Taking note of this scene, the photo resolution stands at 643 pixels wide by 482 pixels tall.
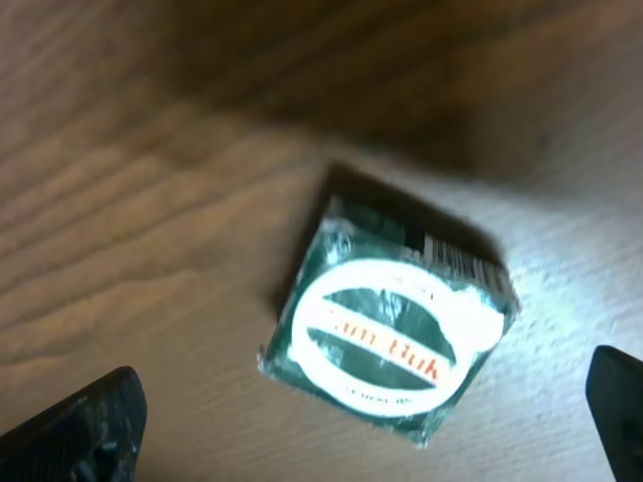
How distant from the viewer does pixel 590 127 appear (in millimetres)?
119

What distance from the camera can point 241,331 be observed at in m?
0.17

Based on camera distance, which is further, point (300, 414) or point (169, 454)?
point (169, 454)

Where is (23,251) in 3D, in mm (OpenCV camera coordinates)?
(-121, 4, 186)

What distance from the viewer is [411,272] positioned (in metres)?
0.12

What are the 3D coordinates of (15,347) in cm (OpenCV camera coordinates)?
(-13.8, 4.8, 20.7)

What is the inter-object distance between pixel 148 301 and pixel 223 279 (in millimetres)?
36

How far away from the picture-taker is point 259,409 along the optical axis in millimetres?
184

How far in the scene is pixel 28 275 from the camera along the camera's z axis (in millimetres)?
190

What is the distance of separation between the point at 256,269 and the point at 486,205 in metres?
0.08

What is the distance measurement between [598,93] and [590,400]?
83 millimetres

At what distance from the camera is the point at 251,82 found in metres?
0.14

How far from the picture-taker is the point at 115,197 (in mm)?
166

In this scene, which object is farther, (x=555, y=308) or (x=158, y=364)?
(x=158, y=364)

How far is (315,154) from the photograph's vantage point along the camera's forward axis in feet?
0.46

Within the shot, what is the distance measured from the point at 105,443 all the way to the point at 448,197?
109 mm

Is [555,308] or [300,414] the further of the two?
[300,414]

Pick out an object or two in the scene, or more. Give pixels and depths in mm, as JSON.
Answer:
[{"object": "small green packet", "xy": [386, 328], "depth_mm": 128}]
